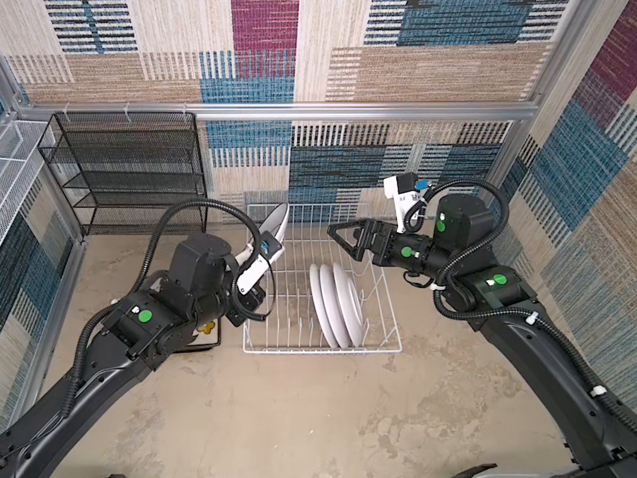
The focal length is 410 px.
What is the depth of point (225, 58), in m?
0.883
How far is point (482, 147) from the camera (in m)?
1.077
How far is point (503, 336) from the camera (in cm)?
49.8
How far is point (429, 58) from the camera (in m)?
0.891
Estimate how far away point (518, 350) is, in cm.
48.7
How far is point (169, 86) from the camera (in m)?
0.925
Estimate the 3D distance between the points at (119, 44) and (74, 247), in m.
0.630
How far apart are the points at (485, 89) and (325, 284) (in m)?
0.591
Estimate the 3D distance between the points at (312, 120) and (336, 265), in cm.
37.4
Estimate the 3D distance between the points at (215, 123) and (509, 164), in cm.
77.2
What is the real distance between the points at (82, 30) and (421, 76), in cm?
72.6
